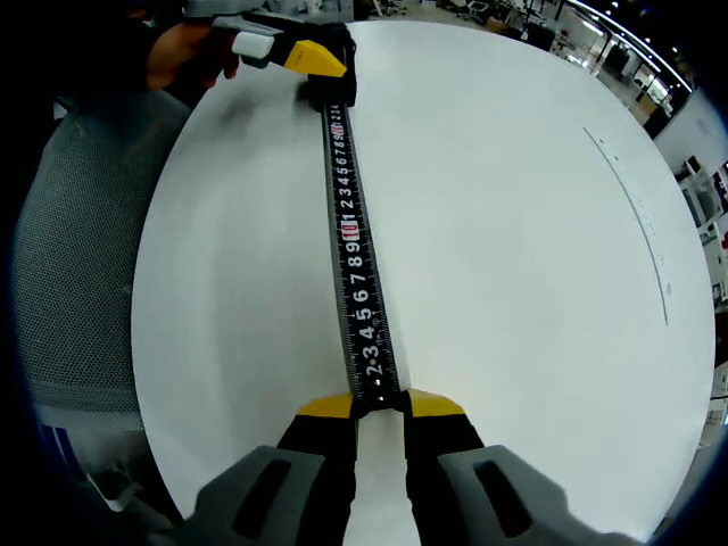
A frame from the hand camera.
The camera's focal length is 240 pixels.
Prompt: Estimate how far from the lens the tape measure is.
Response: Approx. 12.6cm

Prompt: 1cm of clearance, enough for the tape measure?
Response: No

